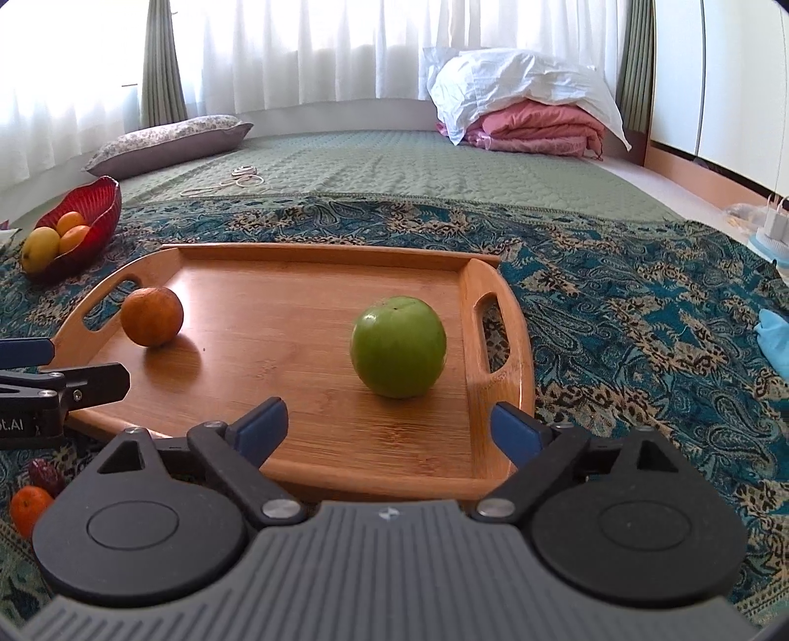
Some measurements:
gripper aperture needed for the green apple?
5.5 cm
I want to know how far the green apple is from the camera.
19.9 cm
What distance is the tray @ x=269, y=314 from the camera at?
29.4 cm
